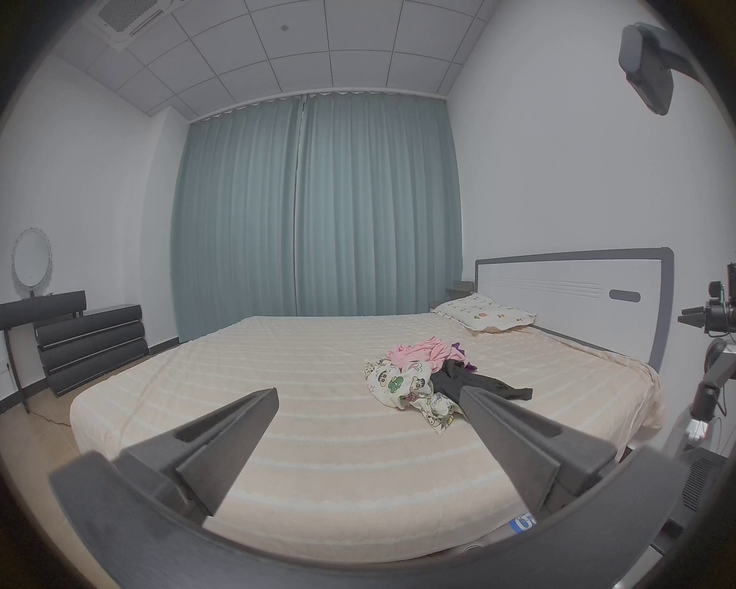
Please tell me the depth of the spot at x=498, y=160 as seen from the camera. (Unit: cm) ~118.8 cm
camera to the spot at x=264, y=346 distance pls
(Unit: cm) ~88.3 cm
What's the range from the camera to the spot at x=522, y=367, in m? ~0.588 m
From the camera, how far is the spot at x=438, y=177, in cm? ~184.2 cm
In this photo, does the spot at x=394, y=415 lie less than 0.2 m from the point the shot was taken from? no
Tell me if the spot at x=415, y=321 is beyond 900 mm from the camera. yes
